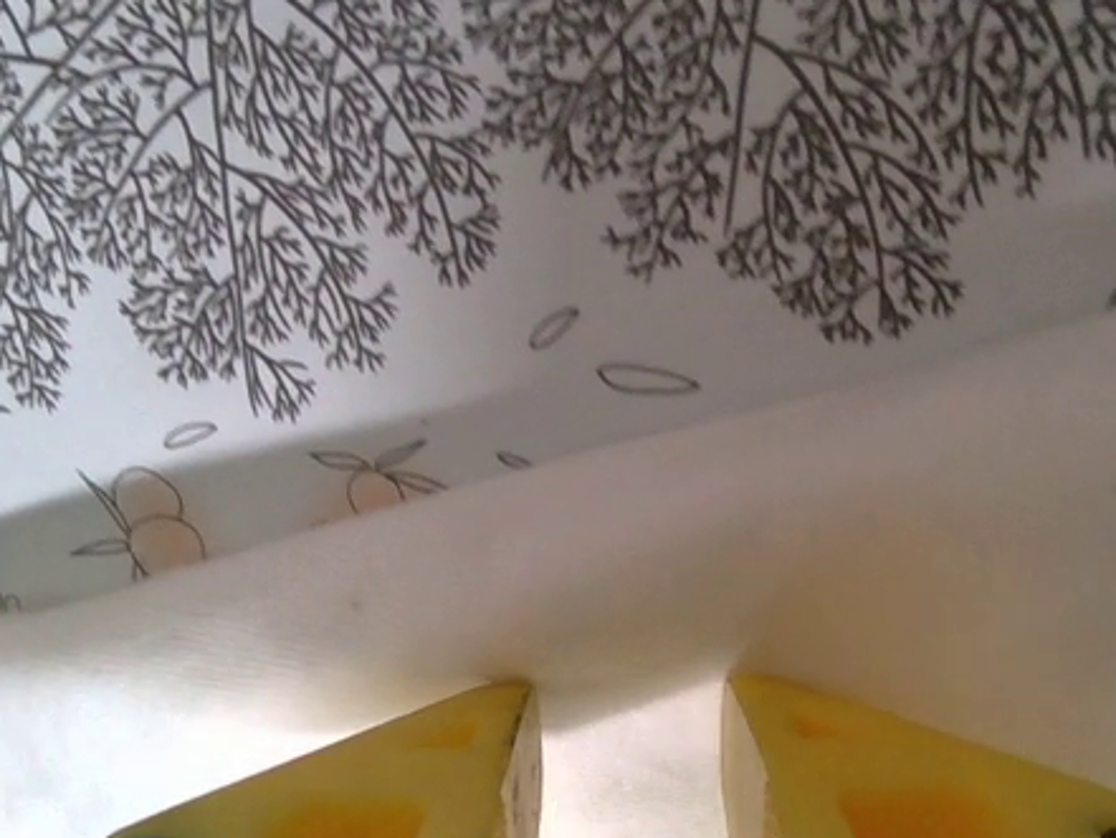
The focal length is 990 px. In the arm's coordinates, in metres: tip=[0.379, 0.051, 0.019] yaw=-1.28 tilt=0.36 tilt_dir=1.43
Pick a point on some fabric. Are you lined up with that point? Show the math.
Fabric: at (1109, 550)
Going straight down, the gripper lands at: (649, 690)
Gap right in the picture ≈ 0.040 m
Gap up in the picture ≈ 0.021 m
Picture right, in the arm's axes = (cos(yaw), sin(yaw)) = (cos(-1.28), sin(-1.28)) = (0.287, -0.958)
Picture up, in the arm's axes = (-sin(yaw), cos(yaw)) = (0.958, 0.287)
Move = gap right × picture right + gap up × picture up = 0.040 × (0.287, -0.958) + 0.021 × (0.958, 0.287) = (0.032, -0.032) m
New position = tip + move = (0.379, 0.051) + (0.032, -0.032) = (0.411, 0.019) m
Length of the move = √(0.032² + (-0.032)²) = 0.045 m
Lined up (within 0.02 m)? 0.045 ≥ 0.02, so no
